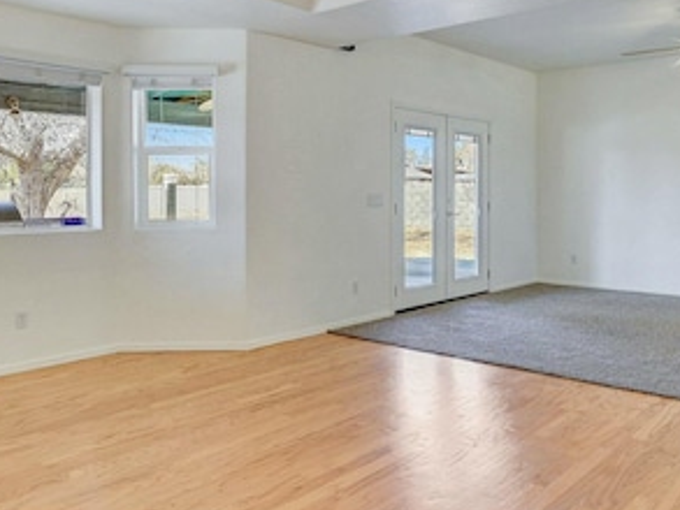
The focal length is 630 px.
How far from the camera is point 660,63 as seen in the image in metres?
6.68

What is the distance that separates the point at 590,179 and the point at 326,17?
4.59 meters

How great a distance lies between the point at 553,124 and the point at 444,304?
9.68 ft

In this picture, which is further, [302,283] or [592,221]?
[592,221]

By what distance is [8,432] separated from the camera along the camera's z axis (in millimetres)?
3367

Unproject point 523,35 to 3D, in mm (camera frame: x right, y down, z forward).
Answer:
(1775, -2122, 5836)

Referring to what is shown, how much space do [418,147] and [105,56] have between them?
309cm

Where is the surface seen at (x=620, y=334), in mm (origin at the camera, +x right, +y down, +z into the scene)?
(2301, 637, 5106)

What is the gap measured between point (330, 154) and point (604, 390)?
9.35 feet

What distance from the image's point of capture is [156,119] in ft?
15.8

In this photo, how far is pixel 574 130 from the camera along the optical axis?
7.56 metres

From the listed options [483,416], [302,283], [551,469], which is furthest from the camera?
[302,283]

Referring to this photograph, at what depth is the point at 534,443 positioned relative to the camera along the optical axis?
305 cm

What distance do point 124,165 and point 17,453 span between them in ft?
7.48

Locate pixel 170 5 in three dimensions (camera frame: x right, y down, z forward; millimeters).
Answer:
(-1085, -1624, 4033)

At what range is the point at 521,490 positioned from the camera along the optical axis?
8.54 ft

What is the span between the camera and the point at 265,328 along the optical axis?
16.6 feet

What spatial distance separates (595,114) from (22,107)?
608 centimetres

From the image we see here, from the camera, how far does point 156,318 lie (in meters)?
4.92

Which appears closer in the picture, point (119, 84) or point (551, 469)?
point (551, 469)

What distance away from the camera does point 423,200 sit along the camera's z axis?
647 cm

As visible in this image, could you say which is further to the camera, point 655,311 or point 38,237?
point 655,311

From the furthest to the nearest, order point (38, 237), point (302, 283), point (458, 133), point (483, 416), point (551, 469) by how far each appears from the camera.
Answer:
point (458, 133), point (302, 283), point (38, 237), point (483, 416), point (551, 469)
